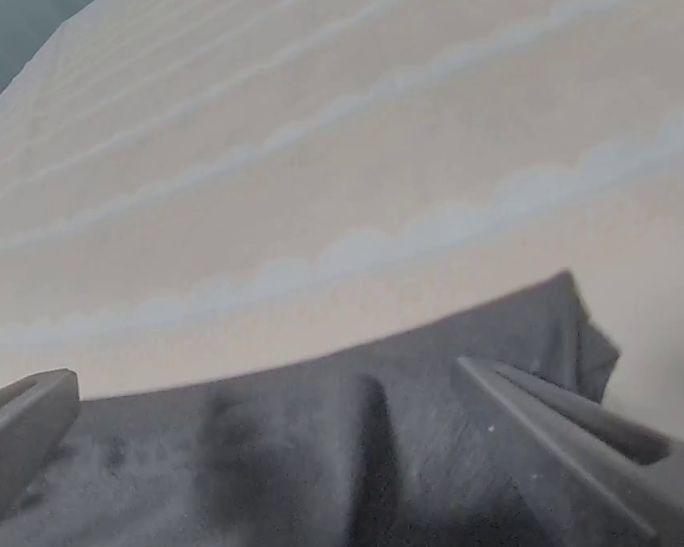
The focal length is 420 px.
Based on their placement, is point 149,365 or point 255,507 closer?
point 255,507

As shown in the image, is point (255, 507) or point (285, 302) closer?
point (255, 507)

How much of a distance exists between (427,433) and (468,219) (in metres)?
0.063

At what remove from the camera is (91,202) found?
0.762 feet

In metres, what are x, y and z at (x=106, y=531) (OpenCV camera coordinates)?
(-0.063, 0.079, 0.105)

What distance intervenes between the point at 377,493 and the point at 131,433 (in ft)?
0.261

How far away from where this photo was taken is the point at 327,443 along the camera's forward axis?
0.336 ft

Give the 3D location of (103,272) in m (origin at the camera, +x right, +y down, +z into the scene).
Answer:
(-0.117, 0.004, 0.189)

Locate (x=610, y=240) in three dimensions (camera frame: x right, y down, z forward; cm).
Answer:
(7.3, -0.6, 10.8)

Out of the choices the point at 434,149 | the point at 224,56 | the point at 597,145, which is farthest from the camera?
the point at 224,56

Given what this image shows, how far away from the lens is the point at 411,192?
14.3 cm

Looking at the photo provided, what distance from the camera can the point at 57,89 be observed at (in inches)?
18.09

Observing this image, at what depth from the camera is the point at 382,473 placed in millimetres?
97

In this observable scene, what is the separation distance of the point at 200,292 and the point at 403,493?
10.3cm

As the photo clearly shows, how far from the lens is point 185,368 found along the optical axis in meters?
0.143

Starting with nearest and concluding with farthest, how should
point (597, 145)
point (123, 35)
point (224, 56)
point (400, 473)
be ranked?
1. point (400, 473)
2. point (597, 145)
3. point (224, 56)
4. point (123, 35)

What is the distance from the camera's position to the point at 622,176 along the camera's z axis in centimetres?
11.3

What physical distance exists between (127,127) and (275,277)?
208 mm

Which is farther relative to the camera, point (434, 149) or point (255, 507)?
point (434, 149)

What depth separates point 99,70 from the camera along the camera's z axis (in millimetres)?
402

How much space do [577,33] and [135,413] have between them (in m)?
0.215

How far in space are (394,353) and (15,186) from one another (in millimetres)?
393

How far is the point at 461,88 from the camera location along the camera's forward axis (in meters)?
0.155
